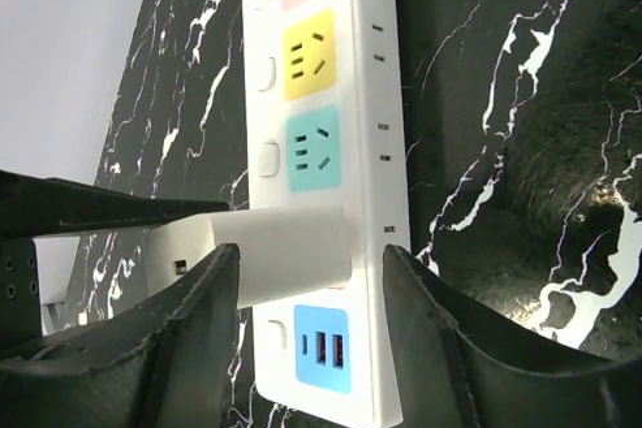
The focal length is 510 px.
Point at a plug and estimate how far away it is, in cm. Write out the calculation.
Position in the image: (293, 247)
Endpoints: (243, 210), (252, 304)
Span in the image = √((252 - 243)² + (304 - 210)²) = 94 px
Actual span ≈ 3.1 cm
Distance from the camera = focal length · actual span / span in the image = 510 · 3.1 / 94 = 16.8 cm
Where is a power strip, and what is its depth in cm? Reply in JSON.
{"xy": [319, 11], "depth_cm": 21.9}
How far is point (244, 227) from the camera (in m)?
0.163
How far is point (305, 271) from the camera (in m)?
0.176
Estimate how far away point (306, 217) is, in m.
0.183
